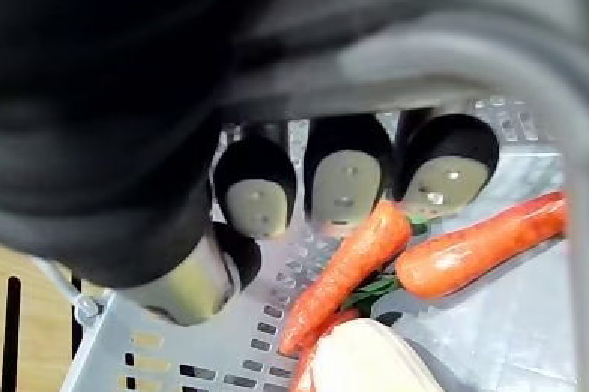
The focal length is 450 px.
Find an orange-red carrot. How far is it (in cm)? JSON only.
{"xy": [444, 265], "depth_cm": 29.8}
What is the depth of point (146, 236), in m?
0.07
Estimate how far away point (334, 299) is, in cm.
34.1
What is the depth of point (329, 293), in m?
0.34
